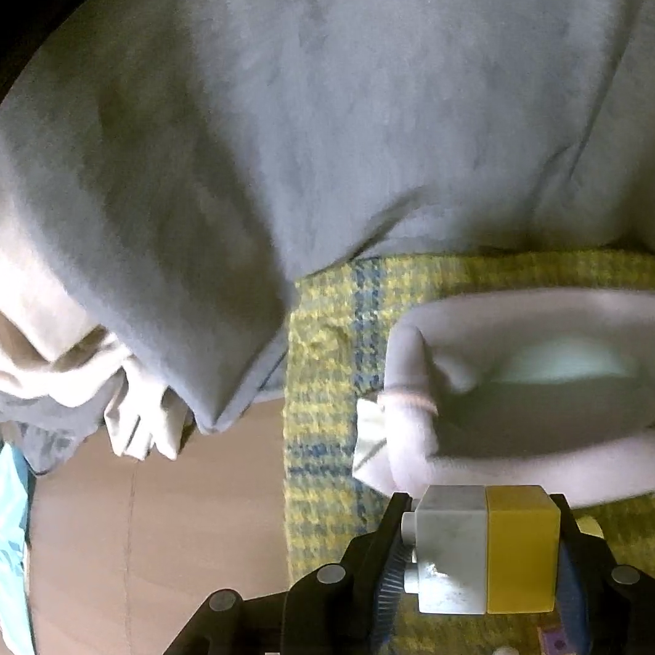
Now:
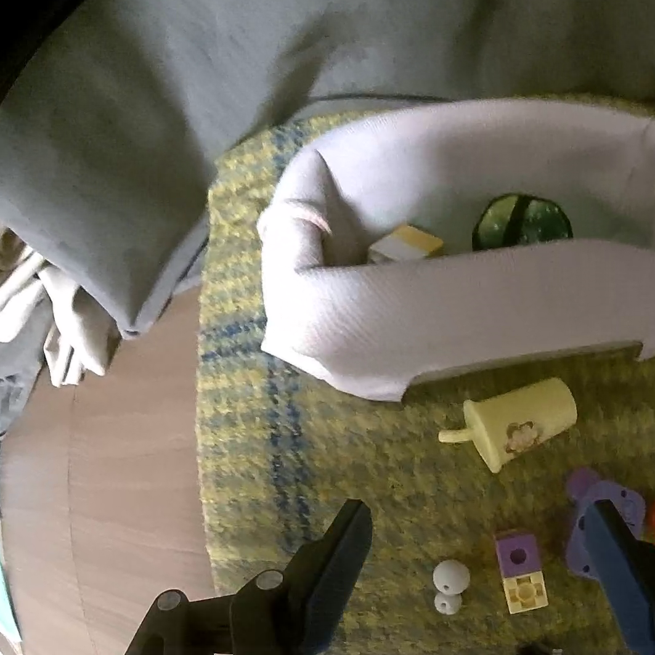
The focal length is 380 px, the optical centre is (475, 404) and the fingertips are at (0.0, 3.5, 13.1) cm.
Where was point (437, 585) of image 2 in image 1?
out of view
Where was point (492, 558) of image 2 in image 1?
[536, 644]
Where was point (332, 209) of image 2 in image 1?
[431, 386]
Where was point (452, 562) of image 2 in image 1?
[507, 648]
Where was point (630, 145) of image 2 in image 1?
out of view
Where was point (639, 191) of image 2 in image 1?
out of view
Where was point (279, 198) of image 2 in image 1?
[394, 380]
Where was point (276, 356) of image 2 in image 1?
[364, 482]
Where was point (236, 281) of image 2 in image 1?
[320, 406]
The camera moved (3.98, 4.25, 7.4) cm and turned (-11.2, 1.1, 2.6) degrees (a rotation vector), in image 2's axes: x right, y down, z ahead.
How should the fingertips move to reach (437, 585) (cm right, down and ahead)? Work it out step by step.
Same point in image 1: out of view, so can't triangulate
Depth by eye ≈ 19.9 cm
Right of the camera ≈ -2.2 cm
Down from the camera ≈ 10.4 cm
From the fingertips = (right, down, depth) - fingertips = (-2.2, 10.4, 19.9) - (0.0, 3.5, 13.1) = (-2.2, 6.9, 6.8) cm
Is that point where the fingertips would close? no
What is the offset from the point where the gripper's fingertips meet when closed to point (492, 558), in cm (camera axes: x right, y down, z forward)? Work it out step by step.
Same point in image 1: (536, 644)
Lens distortion: too large to triangulate
Depth by eye ≈ 21.4 cm
Right of the camera ≈ 1.0 cm
Down from the camera ≈ 9.2 cm
From the fingertips = (right, down, depth) - fingertips = (1.0, 9.2, 21.4) - (0.0, 3.5, 13.1) = (1.0, 5.7, 8.3) cm
Is that point where the fingertips would close? no
